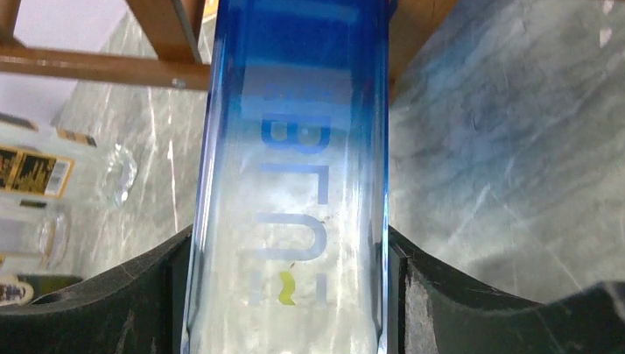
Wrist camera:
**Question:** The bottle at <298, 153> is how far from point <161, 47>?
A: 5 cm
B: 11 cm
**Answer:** B: 11 cm

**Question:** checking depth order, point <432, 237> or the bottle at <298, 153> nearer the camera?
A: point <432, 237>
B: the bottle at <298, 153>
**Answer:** B: the bottle at <298, 153>

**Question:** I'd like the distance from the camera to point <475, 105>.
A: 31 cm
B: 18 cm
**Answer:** B: 18 cm

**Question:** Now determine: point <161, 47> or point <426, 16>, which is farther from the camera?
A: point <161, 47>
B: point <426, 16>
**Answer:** A: point <161, 47>

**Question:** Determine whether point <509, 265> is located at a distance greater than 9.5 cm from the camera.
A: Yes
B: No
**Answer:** A: Yes

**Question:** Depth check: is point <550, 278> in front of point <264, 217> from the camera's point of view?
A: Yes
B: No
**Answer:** B: No

